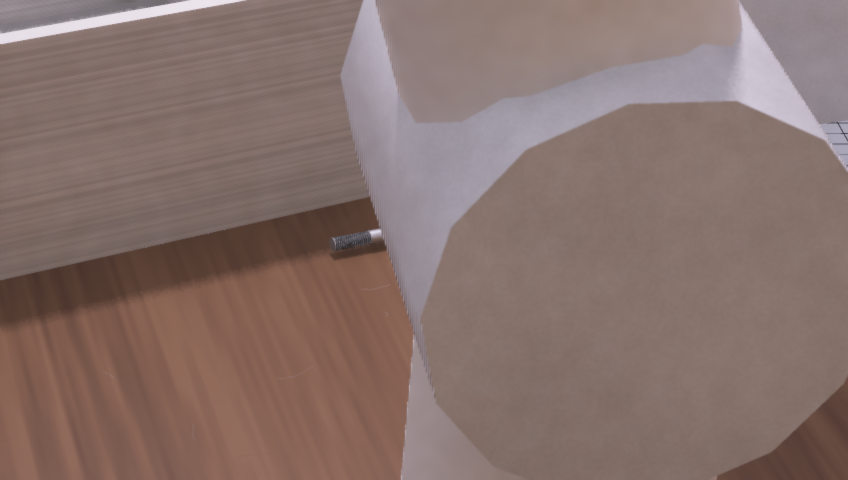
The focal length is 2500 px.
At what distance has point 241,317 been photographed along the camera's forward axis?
0.808m

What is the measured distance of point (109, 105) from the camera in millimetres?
804

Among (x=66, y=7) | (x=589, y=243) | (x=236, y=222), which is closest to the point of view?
(x=589, y=243)

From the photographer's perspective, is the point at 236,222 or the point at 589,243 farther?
the point at 236,222

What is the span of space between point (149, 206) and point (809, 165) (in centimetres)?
41.8

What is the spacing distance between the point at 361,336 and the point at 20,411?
0.115m

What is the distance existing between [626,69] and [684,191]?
2.4 cm

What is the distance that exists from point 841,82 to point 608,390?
19.73 inches

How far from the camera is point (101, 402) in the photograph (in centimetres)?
76.1

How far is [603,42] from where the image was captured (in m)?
0.440

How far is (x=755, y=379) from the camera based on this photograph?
18.45 inches

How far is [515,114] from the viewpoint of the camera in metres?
0.443

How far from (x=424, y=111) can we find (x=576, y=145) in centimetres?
4.1

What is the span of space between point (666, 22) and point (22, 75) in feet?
1.236

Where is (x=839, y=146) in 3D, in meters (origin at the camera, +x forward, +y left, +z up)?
(0.934, -0.155, 0.035)

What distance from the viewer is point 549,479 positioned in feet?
1.549

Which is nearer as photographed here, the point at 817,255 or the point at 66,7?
the point at 817,255

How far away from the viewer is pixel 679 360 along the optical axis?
18.23 inches

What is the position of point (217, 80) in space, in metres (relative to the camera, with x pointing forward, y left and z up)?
(0.821, 0.068, 0.052)

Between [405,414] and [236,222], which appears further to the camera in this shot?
[236,222]

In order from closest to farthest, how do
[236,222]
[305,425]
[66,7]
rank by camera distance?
[305,425], [236,222], [66,7]

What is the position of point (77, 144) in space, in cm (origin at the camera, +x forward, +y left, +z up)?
(80.5, 11.1, 3.1)

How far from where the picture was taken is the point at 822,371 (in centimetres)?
47.0
